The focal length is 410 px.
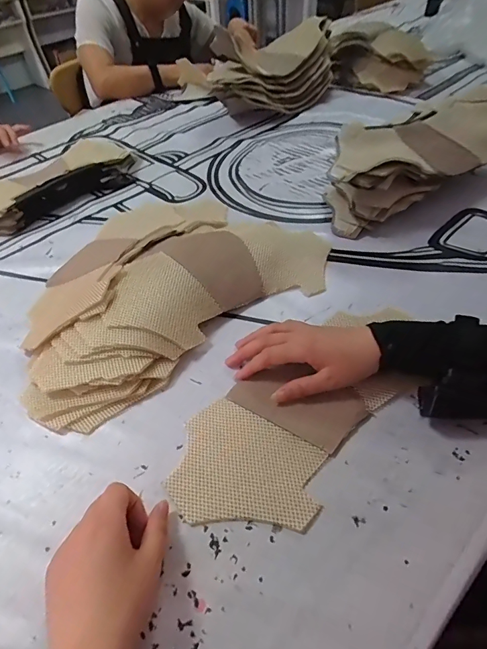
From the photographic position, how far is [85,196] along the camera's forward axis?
2.419 ft

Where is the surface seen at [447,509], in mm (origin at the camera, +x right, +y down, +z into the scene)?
(168, 153, 342)

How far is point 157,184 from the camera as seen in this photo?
763mm

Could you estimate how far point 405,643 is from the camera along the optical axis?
0.944 feet

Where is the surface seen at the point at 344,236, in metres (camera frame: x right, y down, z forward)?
(0.149, -0.132, 0.613)

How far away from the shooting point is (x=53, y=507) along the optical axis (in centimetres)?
35.9

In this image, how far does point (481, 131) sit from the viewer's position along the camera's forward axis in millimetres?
680

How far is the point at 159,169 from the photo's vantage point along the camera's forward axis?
31.72 inches

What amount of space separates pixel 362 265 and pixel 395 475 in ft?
0.975

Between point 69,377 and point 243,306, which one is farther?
point 243,306

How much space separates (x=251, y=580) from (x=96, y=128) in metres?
1.016

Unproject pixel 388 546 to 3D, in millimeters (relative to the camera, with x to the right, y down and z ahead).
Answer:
(115, 178, 330)

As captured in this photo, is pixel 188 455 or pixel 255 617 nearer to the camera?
pixel 255 617

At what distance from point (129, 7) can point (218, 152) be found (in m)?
0.730

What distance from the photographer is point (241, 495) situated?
35.9 cm

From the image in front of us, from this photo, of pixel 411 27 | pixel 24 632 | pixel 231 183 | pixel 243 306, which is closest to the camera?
pixel 24 632

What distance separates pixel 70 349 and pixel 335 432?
0.294 metres

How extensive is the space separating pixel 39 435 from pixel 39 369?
0.073 metres

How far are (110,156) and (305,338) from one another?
0.568 m

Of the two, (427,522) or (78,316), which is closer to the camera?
(427,522)

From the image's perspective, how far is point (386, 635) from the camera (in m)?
0.291

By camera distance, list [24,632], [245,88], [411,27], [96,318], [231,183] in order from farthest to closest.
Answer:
[411,27] > [245,88] > [231,183] > [96,318] > [24,632]

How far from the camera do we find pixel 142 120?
3.216ft
